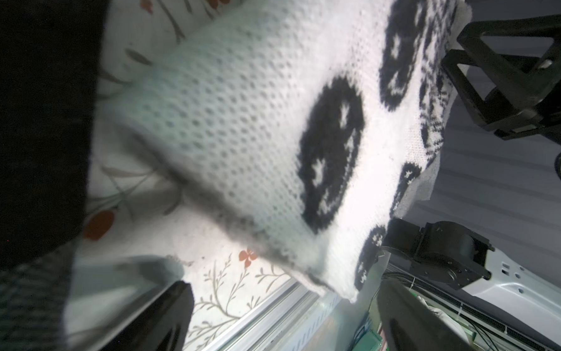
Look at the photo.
Tell me the distance from the viewpoint to the point at [333, 121]. Report lengths in cm. Number only.
=> 8.0
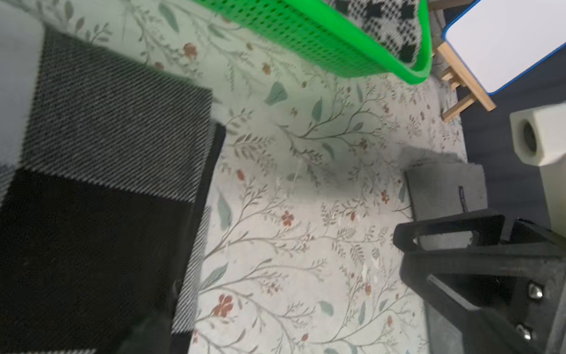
Tell me the distance from the viewpoint to the point at [329, 281]. Report lengths in cm. Number only.
=> 32.5
